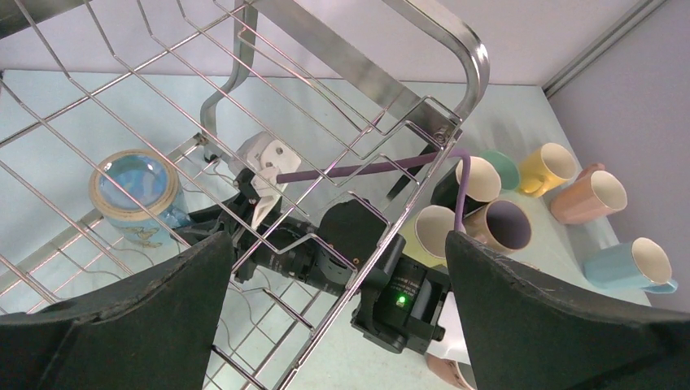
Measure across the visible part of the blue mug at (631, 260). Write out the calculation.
Actual size: about 8.6 cm
Edges: (629, 287), (633, 240)
Size in pixels = sqrt((633 - 629)^2 + (287 - 240)^2) = 47 px
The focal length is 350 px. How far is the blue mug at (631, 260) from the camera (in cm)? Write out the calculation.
Depth = focal length * actual size / size in pixels = 350 * 8.6 / 47 = 64.0 cm
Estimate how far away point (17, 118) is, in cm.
51.6
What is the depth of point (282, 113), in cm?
64.7
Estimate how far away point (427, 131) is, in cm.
24.6
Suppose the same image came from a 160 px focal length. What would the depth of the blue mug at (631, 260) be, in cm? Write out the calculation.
Depth = focal length * actual size / size in pixels = 160 * 8.6 / 47 = 29.3 cm
